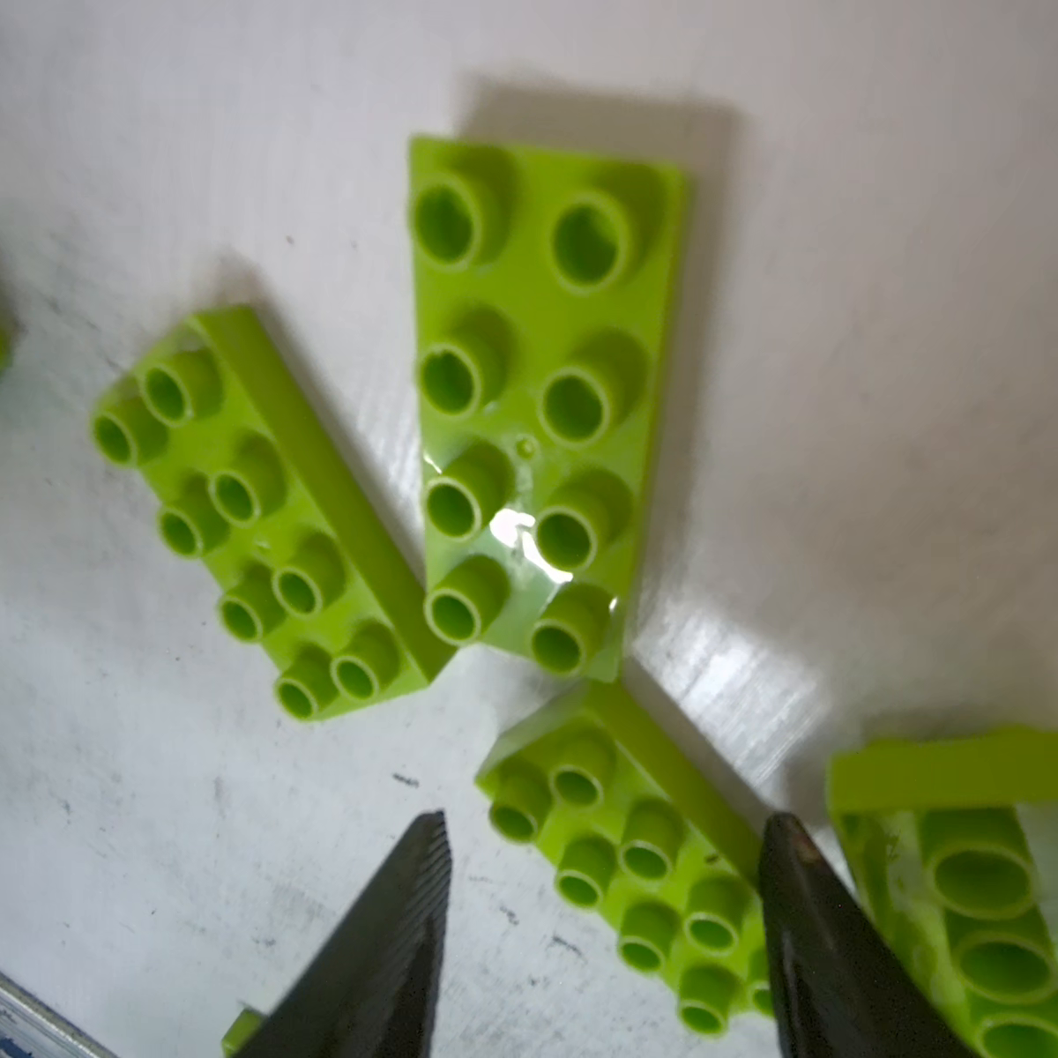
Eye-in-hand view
Query: In the horizontal range covered by the green brick @ [207, 416] and the lime-green studded plastic brick @ [548, 236], is the green brick @ [207, 416] at the right or left end?
Result: Left.
Query: If I poke the green brick @ [207, 416] on its right side, will it slide toward the centre of the photo?
Result: No.
